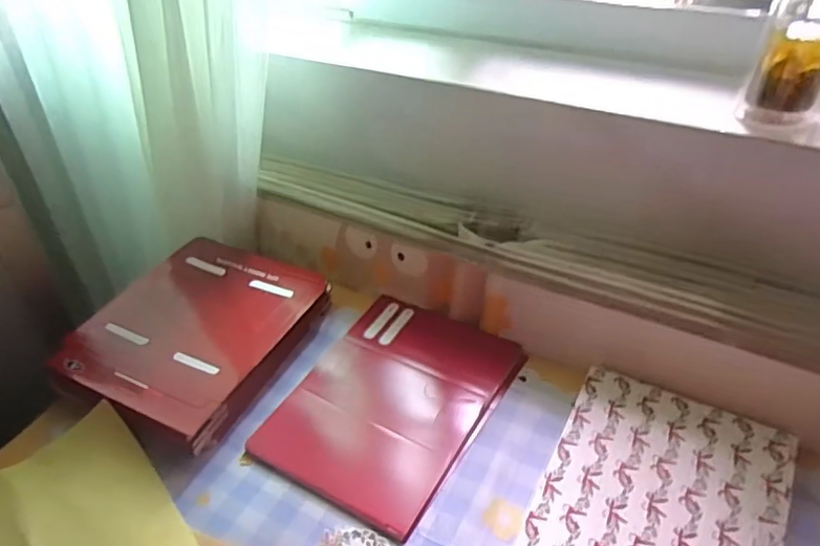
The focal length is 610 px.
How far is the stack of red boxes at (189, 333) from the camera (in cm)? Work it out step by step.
Opposite edges: (257, 255), (125, 416)
True size ≈ 24.1 cm
Size in the image = √((257 − 125)² + (416 − 255)²) = 208 px
Distance from the camera = focal length × true size ÷ size in the image = 610 × 24.1 ÷ 208 = 70.7 cm
